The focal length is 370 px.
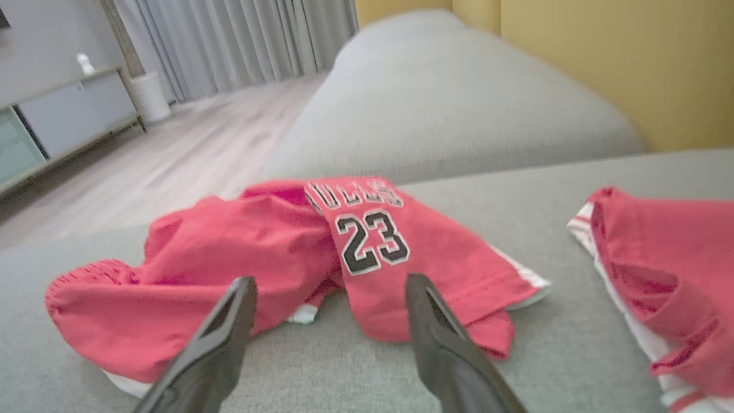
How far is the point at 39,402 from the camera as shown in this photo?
0.182 metres

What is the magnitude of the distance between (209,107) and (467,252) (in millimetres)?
3367

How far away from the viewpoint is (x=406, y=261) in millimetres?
187

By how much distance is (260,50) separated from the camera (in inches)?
137.96

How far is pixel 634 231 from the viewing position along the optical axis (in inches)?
7.59

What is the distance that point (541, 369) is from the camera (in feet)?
0.548

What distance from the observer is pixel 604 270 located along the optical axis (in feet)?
0.680

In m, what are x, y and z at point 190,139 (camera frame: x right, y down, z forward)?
(-1.129, -0.435, 2.299)

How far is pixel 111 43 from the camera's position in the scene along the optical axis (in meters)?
2.936

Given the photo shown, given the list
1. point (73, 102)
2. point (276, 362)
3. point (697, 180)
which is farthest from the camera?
point (73, 102)

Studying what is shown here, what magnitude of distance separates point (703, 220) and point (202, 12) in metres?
3.982

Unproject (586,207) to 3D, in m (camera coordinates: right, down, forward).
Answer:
(0.139, 0.002, 0.248)

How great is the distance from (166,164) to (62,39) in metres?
1.552

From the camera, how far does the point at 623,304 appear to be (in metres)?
0.189

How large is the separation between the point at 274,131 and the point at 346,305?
1.976 m

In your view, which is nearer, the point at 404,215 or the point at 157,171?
the point at 404,215

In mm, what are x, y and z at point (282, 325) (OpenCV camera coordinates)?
(-51, 72, 209)

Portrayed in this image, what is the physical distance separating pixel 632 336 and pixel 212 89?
4054 mm

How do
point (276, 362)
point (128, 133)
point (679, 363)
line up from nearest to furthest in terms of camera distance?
1. point (679, 363)
2. point (276, 362)
3. point (128, 133)

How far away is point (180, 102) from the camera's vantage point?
3690 millimetres

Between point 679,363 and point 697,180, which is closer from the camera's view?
point 679,363

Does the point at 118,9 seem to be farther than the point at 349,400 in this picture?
Yes

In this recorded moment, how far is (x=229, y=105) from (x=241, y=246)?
3.128m
